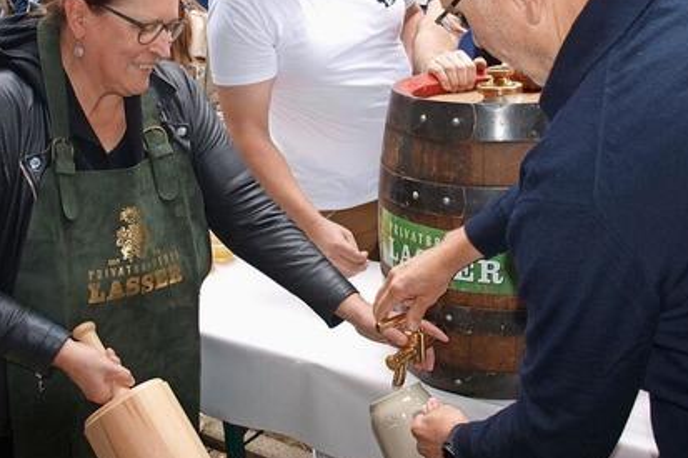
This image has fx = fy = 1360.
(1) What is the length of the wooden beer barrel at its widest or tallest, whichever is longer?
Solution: About 0.44m, I think.
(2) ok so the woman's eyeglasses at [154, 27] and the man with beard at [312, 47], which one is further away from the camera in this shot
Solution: Looks like the man with beard.
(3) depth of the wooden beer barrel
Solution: The wooden beer barrel sits about 1.89m away.
